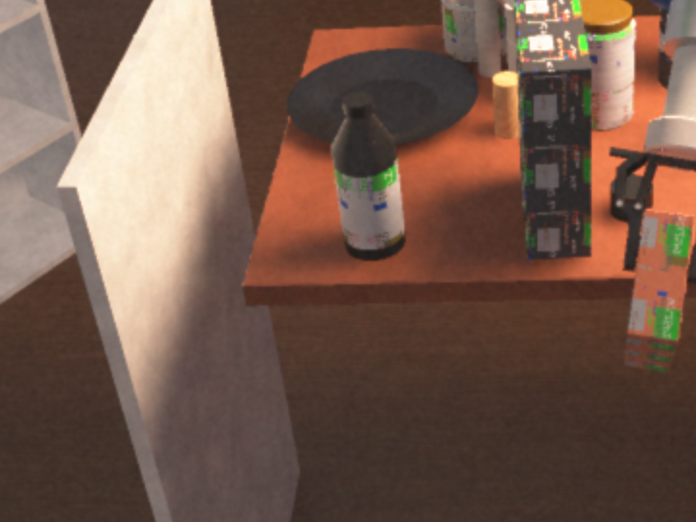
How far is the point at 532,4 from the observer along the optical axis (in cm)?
126.7

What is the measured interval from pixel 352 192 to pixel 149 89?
341 millimetres

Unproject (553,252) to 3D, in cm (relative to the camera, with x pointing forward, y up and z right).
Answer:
(128.7, 0.9, 21.1)

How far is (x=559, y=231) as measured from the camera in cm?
127.0

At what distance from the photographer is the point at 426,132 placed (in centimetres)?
148.3

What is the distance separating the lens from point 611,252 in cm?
129.0

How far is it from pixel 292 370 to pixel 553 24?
4.690 ft

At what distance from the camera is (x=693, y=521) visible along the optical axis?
2.132 m

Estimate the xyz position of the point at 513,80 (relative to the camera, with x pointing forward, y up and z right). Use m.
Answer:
(1.444, 0.209, 0.191)

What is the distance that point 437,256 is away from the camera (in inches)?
51.89

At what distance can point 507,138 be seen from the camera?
1479mm

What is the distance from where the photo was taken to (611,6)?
4.637ft

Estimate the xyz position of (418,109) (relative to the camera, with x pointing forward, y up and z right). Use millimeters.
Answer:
(1549, 187, 87)

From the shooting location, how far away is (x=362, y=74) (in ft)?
5.328

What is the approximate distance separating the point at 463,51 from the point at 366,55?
0.127 metres
